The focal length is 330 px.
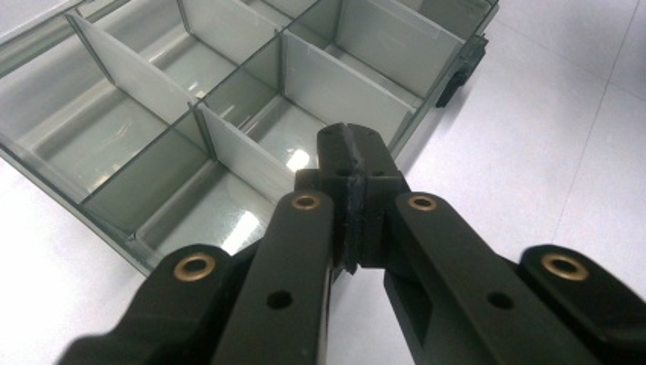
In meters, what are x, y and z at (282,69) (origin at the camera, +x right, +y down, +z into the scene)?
(-0.019, -0.052, 0.151)

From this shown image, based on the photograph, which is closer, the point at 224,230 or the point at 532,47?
the point at 224,230

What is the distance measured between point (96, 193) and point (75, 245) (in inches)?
1.88

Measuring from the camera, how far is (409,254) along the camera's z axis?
6.9cm

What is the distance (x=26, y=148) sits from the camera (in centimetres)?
14.4

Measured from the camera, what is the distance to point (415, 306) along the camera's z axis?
7.0 centimetres

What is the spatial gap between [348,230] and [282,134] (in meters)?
0.086

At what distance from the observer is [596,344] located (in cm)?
4.7

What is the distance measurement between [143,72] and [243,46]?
5.1cm

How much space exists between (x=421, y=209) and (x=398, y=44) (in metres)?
0.115

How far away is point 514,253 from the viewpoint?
15.1 centimetres

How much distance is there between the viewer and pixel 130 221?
0.124 metres

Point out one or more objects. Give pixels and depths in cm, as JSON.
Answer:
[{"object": "box", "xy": [151, 114], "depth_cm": 15.7}]

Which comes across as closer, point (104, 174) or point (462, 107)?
point (104, 174)

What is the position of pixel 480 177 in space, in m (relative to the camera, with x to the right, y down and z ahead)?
(0.079, -0.003, 0.166)

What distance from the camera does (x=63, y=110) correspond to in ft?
0.502

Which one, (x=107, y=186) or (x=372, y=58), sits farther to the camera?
(x=372, y=58)

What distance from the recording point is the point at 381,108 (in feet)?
0.432
